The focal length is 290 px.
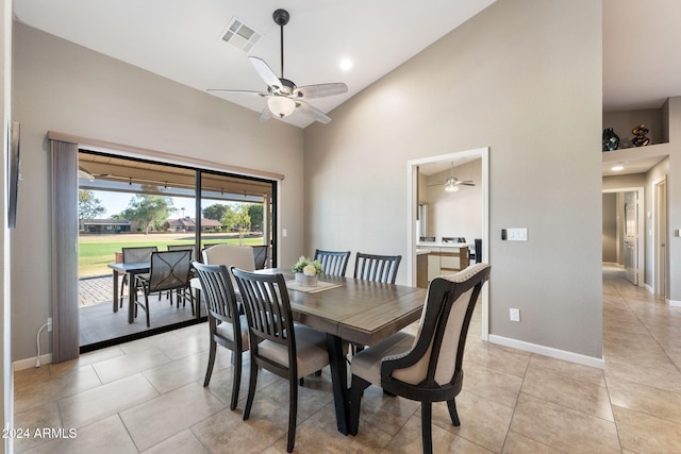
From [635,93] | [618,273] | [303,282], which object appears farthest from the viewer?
[618,273]

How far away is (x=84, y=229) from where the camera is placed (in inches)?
121

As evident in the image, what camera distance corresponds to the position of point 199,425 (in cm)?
184

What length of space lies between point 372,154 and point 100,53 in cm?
319

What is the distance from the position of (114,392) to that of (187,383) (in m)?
0.51

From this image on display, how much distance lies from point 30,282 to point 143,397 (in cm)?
157

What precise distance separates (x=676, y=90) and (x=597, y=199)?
11.3 feet

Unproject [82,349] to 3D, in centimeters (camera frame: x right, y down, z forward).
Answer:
(-256, 122, 286)

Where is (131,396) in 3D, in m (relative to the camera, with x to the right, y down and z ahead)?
(-1.57, 1.27, 2.16)

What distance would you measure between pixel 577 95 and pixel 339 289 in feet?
9.08

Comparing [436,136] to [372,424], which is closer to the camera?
[372,424]

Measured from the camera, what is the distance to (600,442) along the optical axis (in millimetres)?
1683

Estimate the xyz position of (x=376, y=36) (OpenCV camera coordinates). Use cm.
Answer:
(40, -215, 324)

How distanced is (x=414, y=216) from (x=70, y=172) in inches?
144

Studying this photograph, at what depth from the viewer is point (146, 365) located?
2.62 metres

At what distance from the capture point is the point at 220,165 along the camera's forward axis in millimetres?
3828

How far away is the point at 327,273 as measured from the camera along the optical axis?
332cm

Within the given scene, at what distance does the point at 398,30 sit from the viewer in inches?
127

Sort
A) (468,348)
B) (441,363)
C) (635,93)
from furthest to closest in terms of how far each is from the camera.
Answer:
(635,93) → (468,348) → (441,363)

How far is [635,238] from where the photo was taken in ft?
19.4

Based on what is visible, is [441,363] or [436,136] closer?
[441,363]

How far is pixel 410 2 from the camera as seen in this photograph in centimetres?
291

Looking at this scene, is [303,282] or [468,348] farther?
[468,348]
